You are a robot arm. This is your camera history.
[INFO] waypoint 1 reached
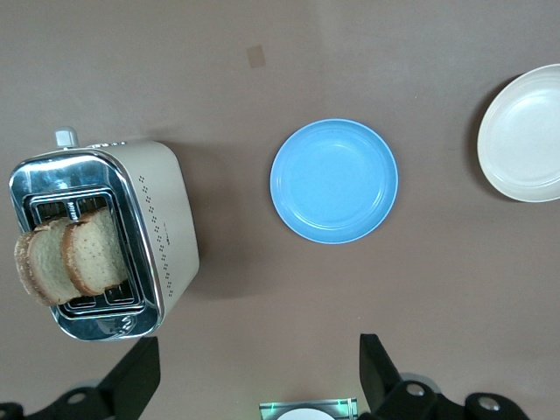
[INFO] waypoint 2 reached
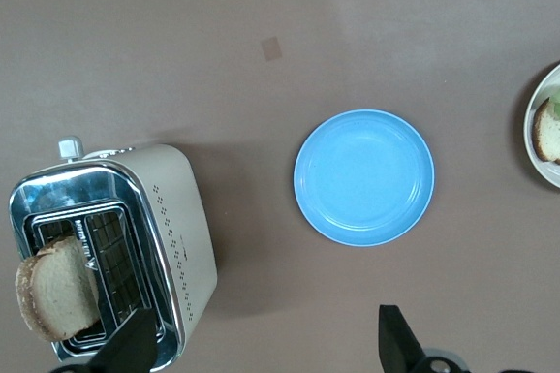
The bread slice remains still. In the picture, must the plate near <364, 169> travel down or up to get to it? down
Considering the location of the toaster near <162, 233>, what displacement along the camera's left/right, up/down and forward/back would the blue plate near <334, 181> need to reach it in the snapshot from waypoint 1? left by 0.243 metres, down by 0.077 metres and back by 0.093 metres
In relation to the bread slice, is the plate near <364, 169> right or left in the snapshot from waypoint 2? right
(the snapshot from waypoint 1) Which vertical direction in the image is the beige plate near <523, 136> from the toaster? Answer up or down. up
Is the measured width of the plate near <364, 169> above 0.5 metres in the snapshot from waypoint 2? no
